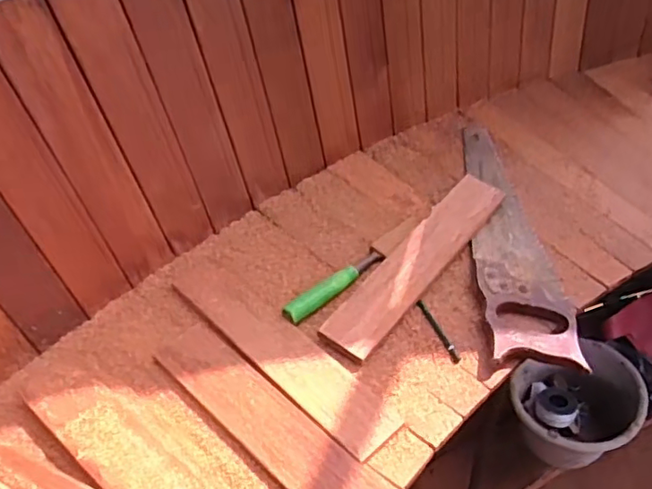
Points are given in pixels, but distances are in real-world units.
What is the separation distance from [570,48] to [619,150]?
0.246 meters

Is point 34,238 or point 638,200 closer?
point 34,238

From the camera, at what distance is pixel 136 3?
0.673 meters

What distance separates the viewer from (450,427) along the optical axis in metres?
0.590

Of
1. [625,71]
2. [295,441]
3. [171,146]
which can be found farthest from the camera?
[625,71]

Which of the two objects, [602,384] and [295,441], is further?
[602,384]

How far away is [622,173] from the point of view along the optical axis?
85.3 centimetres

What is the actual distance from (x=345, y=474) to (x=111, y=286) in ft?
1.222

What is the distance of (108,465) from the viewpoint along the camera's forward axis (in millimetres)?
570

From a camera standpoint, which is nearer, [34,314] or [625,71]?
[34,314]

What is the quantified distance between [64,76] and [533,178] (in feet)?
1.979

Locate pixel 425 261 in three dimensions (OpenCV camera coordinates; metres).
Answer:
(0.125, 0.023, 0.736)

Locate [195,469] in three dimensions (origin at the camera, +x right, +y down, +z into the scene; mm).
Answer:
(-123, 215, 562)

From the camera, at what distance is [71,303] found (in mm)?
713

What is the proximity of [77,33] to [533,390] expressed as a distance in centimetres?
111.8

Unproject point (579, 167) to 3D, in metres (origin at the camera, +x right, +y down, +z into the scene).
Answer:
(0.374, -0.112, 0.869)

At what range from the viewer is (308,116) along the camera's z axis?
34.33 inches

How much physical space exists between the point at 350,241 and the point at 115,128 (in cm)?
30.4

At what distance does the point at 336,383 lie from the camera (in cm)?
62.6

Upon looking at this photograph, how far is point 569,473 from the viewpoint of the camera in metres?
1.334

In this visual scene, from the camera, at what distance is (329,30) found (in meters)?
0.836

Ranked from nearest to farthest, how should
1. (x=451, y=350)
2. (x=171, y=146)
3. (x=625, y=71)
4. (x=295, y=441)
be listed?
1. (x=295, y=441)
2. (x=451, y=350)
3. (x=171, y=146)
4. (x=625, y=71)

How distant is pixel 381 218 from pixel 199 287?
0.841ft
